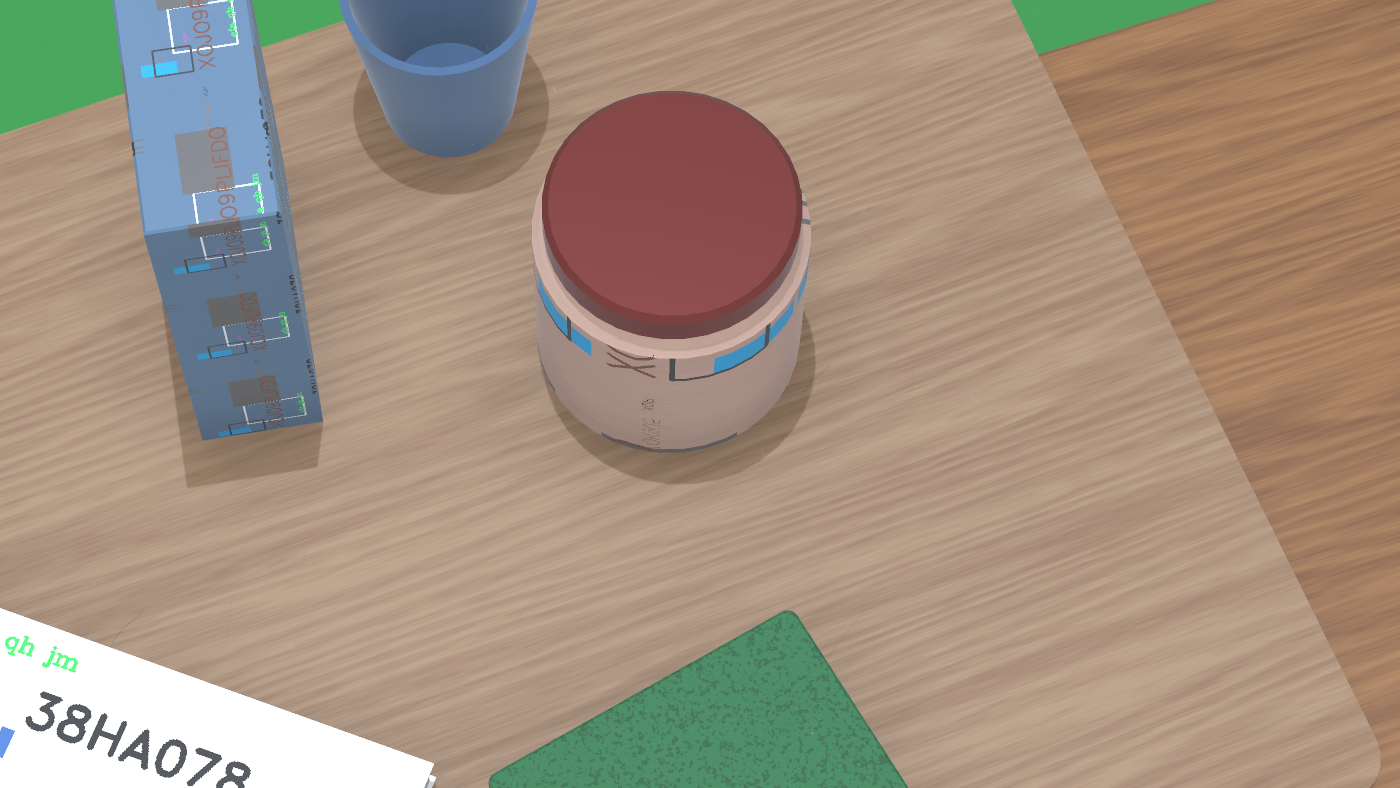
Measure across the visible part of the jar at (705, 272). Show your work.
Real span ≈ 8.6 cm
Edges: (534, 272), (807, 272)
Span in the image = 807 − 534 = 273 px
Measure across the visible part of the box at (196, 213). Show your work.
Real span ≈ 4.3 cm
Edges: (142, 222), (288, 200)
Span in the image = √((288 − 142)² + (222 − 200)²) = 148 px
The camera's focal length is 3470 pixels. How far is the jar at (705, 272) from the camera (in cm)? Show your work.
Distance = focal length × real span ÷ span in the image = 3470 × 8.6 ÷ 273 = 109.3 cm
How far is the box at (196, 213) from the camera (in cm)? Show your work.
Distance = focal length × real span ÷ span in the image = 3470 × 4.3 ÷ 148 = 100.8 cm
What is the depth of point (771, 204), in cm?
107.7
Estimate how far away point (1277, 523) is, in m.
1.150
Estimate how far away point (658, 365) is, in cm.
108.3
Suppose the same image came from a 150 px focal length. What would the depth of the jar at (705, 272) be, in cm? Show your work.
Distance = focal length × real span ÷ span in the image = 150 × 8.6 ÷ 273 = 4.7 cm
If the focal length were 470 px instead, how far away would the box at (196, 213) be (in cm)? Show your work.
Distance = focal length × real span ÷ span in the image = 470 × 4.3 ÷ 148 = 13.7 cm
